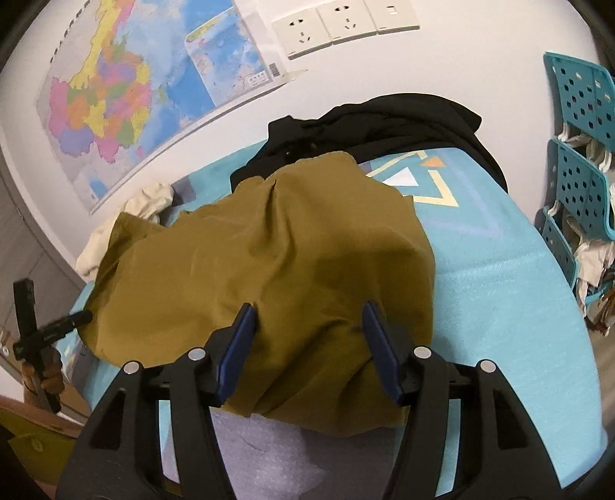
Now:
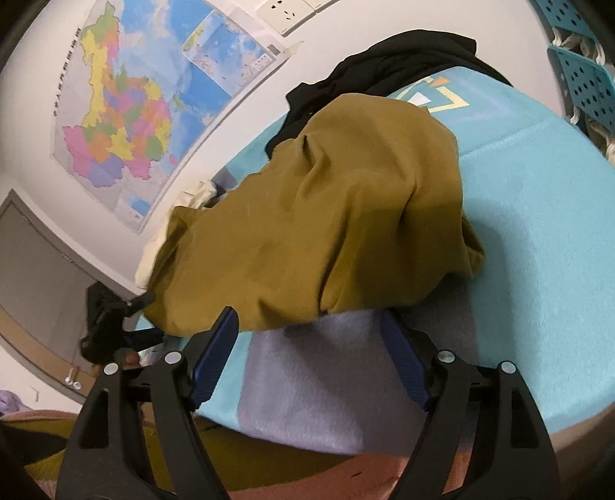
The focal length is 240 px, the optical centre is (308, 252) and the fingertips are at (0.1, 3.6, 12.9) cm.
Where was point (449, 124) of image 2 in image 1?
[432, 227]
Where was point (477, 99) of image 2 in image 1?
[469, 202]
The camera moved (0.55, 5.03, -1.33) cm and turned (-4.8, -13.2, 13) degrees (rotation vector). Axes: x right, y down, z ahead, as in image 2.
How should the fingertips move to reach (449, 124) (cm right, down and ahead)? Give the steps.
Match in image 1: (432, 227)
Lens distortion: too large to triangulate
Depth ≈ 15.9 cm
Right of the camera ≈ 12.2 cm
Down from the camera ≈ -11.0 cm
Offset = (right, down, depth) - fingertips = (12.2, -11.0, 15.9) - (0.1, 3.6, 12.9) = (12.1, -14.6, 3.0) cm
Between the fingers? no
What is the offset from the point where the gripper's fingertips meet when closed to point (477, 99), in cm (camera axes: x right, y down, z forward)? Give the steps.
Match in image 1: (469, 202)
Lens distortion: too large to triangulate
Depth ≈ 14.7 cm
Right of the camera ≈ 15.8 cm
Down from the camera ≈ -14.3 cm
Offset = (right, down, depth) - fingertips = (15.8, -14.3, 14.7) - (0.1, 3.6, 12.9) = (15.7, -17.9, 1.8) cm
Between the fingers? no
